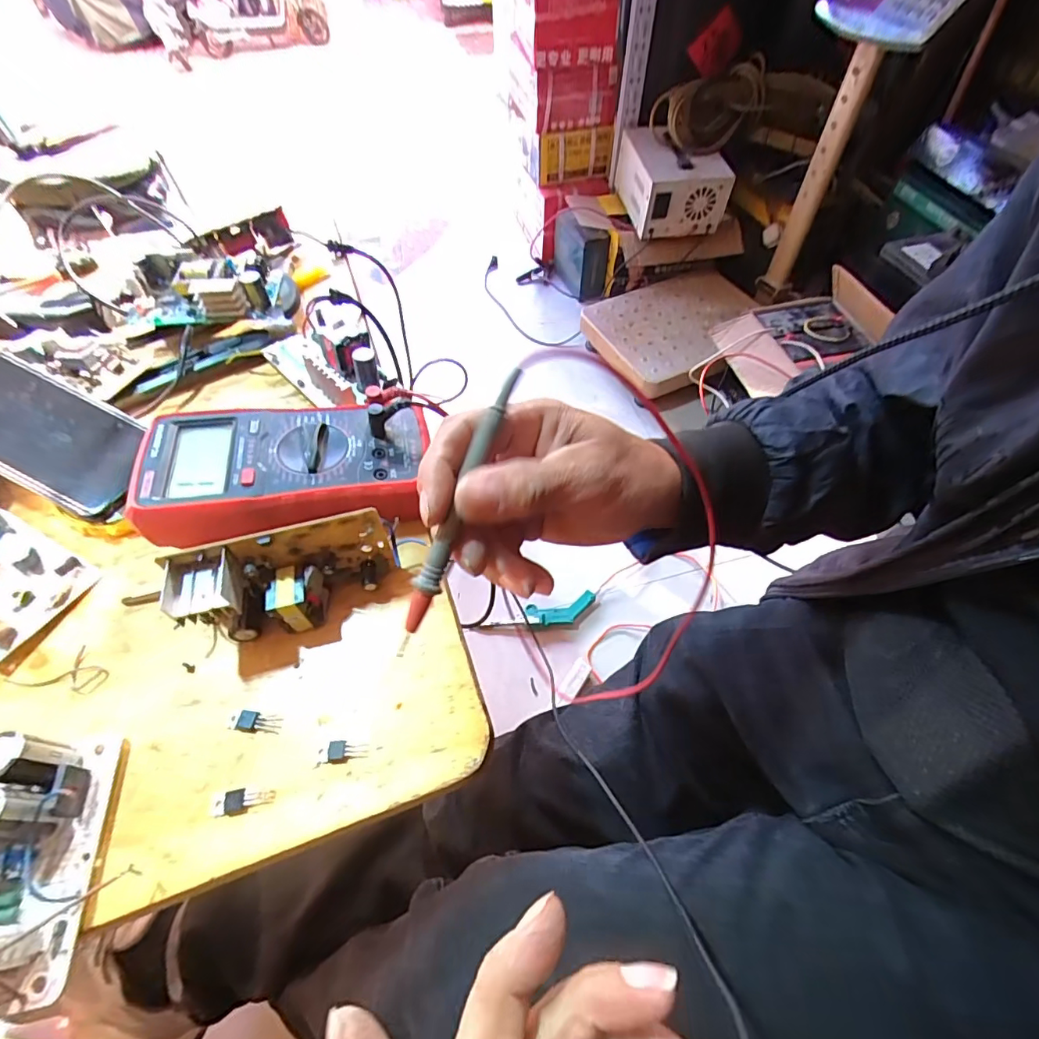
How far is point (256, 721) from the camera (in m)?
0.278
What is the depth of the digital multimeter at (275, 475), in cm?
33.3
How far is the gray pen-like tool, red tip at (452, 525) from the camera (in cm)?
22.4
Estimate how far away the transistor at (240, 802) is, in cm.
26.1
